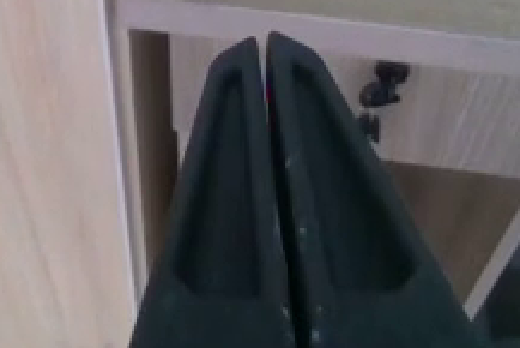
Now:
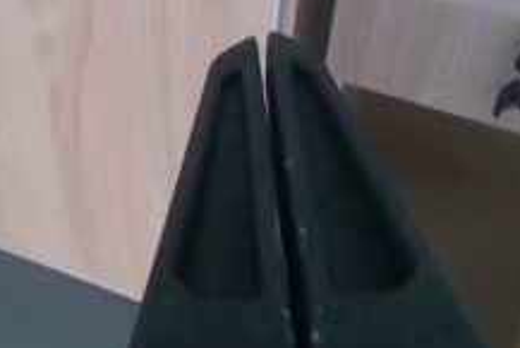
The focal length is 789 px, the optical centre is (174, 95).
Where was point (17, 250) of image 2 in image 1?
out of view
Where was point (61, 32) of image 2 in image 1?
out of view
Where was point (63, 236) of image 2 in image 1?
out of view
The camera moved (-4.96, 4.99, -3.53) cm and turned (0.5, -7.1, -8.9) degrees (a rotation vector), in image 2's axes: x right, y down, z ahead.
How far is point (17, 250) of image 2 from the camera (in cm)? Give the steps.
Match in image 1: out of view, so can't triangulate
Estimated depth ≈ 91.6 cm
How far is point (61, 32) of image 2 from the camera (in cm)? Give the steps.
Match in image 1: out of view, so can't triangulate
Estimated depth ≈ 65.4 cm
